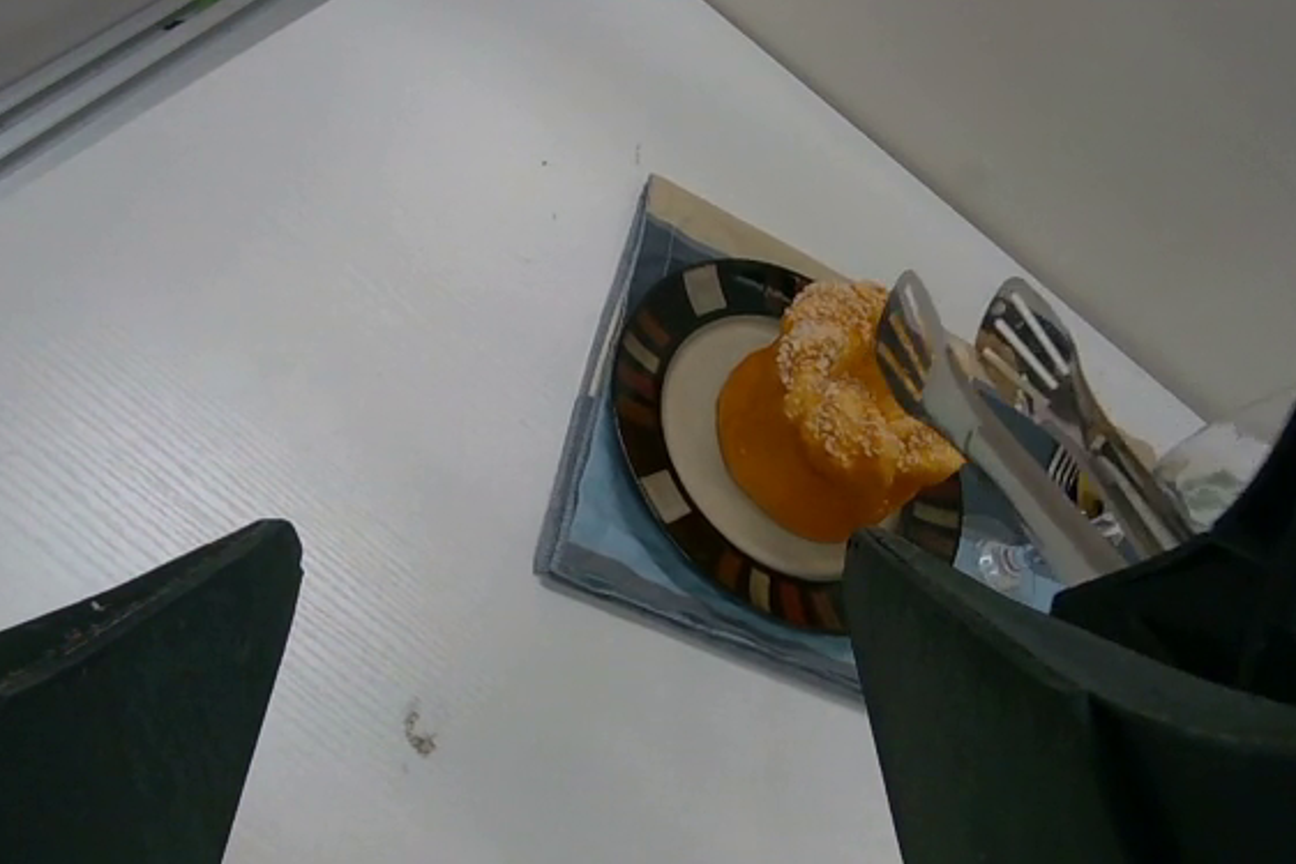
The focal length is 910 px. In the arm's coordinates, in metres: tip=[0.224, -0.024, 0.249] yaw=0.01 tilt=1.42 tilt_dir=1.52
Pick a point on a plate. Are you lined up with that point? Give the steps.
Plate: pixel (656, 367)
Going straight down, the gripper lands at: (318, 772)
Offset right in the image ≈ 0.134 m
Offset up in the image ≈ 0.208 m
Image right, in the arm's axes = (cos(yaw), sin(yaw)) = (cos(0.01), sin(0.01)) = (1.000, 0.010)
Image up, in the arm's axes = (-sin(yaw), cos(yaw)) = (-0.010, 1.000)
Move = offset right × image right + offset up × image up = 0.134 × (1.000, 0.010) + 0.208 × (-0.010, 1.000) = (0.132, 0.209) m
New position = tip + move = (0.224, -0.024) + (0.132, 0.209) = (0.356, 0.185) m
Length of the move = √(0.132² + 0.209²) = 0.247 m
Lined up (within 0.02 m)? 0.247 ≥ 0.02, so no
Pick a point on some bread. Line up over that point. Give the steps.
Bread: pixel (829, 429)
Going straight down, the gripper lands at: (318, 772)
Offset right in the image ≈ 0.187 m
Offset up in the image ≈ 0.150 m
Image right, in the arm's axes = (cos(yaw), sin(yaw)) = (cos(0.01), sin(0.01)) = (1.000, 0.010)
Image up, in the arm's axes = (-sin(yaw), cos(yaw)) = (-0.010, 1.000)
Move = offset right × image right + offset up × image up = 0.187 × (1.000, 0.010) + 0.150 × (-0.010, 1.000) = (0.185, 0.152) m
New position = tip + move = (0.224, -0.024) + (0.185, 0.152) = (0.409, 0.128) m
Length of the move = √(0.185² + 0.152²) = 0.239 m
Lined up before moving (within 0.02 m)? 0.239 ≥ 0.02, so no
